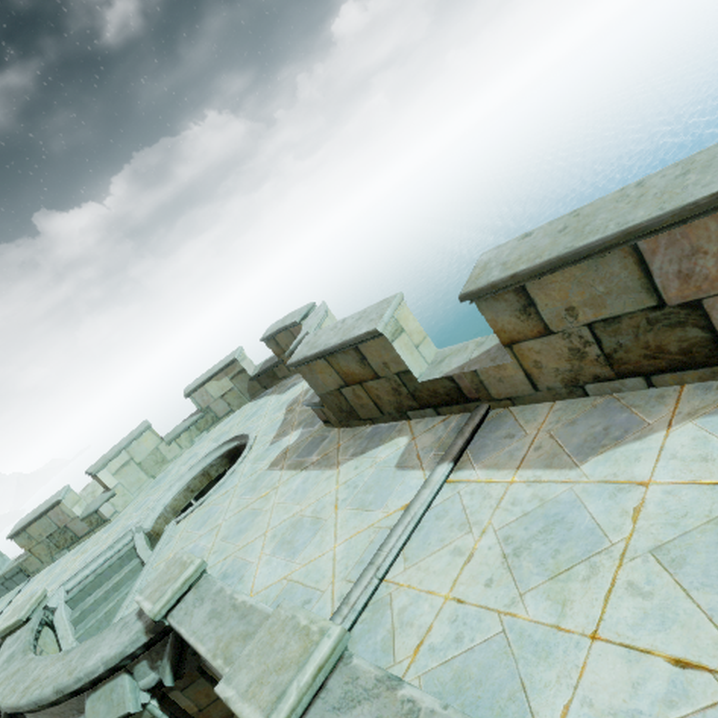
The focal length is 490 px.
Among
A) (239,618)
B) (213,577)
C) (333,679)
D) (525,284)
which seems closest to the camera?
(333,679)

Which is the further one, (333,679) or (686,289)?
(686,289)

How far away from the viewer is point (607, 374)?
4.50 metres

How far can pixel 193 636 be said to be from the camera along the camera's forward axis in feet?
16.9

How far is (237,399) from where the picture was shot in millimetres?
15268

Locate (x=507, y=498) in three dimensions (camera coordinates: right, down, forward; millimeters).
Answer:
(1285, 1234, 4252)

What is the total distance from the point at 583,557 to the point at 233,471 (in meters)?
7.94

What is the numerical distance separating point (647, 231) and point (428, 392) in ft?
10.3

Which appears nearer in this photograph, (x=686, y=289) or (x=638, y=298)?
(x=686, y=289)

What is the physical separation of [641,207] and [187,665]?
291 inches

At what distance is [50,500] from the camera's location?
13.5 m

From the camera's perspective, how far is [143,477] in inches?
568

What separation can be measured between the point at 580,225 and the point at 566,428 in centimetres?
179

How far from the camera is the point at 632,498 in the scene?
349cm

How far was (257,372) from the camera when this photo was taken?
14772mm

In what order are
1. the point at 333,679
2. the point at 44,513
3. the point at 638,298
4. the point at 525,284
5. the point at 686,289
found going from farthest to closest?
the point at 44,513 → the point at 525,284 → the point at 638,298 → the point at 686,289 → the point at 333,679

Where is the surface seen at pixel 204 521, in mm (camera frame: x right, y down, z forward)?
(-2851, 2999, 8574)

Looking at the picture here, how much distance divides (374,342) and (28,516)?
530 inches

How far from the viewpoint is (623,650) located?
2.67 meters

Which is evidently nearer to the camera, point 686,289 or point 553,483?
point 686,289

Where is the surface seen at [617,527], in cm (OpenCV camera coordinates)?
(175, 116, 336)

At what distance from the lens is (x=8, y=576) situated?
1391cm

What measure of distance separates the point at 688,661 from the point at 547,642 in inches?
29.0
